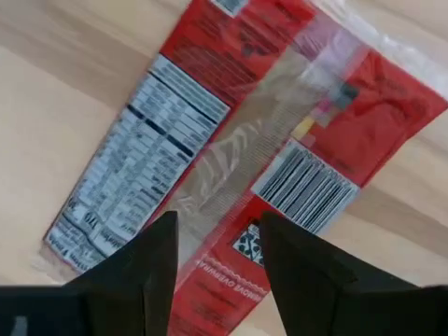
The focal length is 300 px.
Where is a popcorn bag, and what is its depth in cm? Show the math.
Pixel: (282, 99)
Endpoints: (134, 93), (330, 222)
Apparent span = sqrt((330 - 134)^2 + (222 - 93)^2) = 235 px
Physical span ≈ 10.7 cm
Distance from the camera = focal length * physical span / apparent span = 300 * 10.7 / 235 = 13.7 cm
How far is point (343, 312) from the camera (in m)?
0.06
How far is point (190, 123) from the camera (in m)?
0.14
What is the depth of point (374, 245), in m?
0.14
